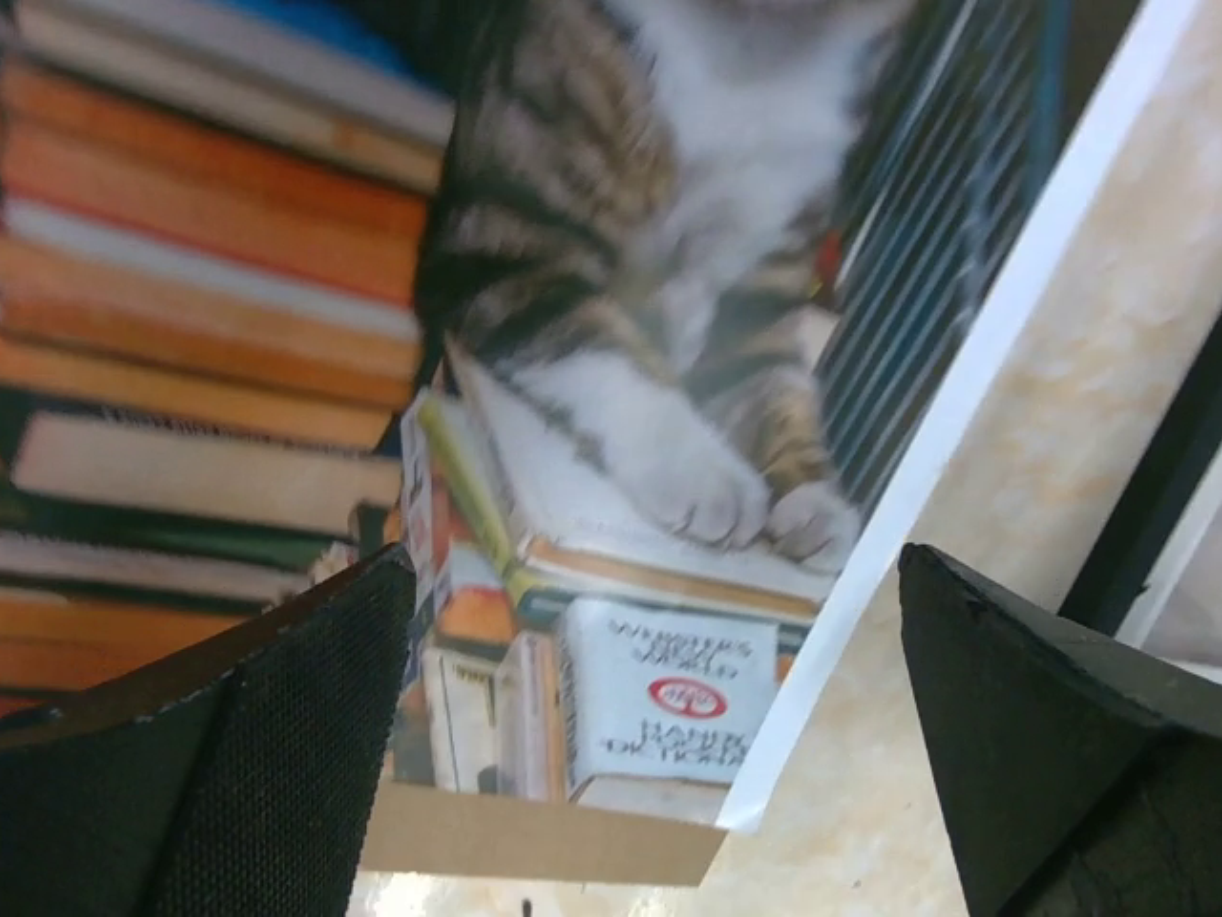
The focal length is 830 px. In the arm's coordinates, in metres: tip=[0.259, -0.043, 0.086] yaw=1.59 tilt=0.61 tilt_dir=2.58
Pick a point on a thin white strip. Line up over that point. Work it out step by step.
Thin white strip: pixel (1129, 85)
Going straight down, the gripper lands at: (557, 437)
Offset right in the image: about 0.168 m
Offset up in the image: about 0.087 m
Image right, in the arm's axes = (cos(yaw), sin(yaw)) = (cos(1.59), sin(1.59)) = (-0.019, 1.000)
Image up, in the arm's axes = (-sin(yaw), cos(yaw)) = (-1.000, -0.019)
Move = offset right * image right + offset up * image up = 0.168 * (-0.019, 1.000) + 0.087 * (-1.000, -0.019) = (-0.090, 0.166) m
Target = tip + move = (0.259, -0.043) + (-0.090, 0.166) = (0.169, 0.123) m
Distance to move = sqrt((-0.090)^2 + 0.166^2) = 0.189 m
Lined up already (within 0.02 m)? 0.189 >= 0.02, so no
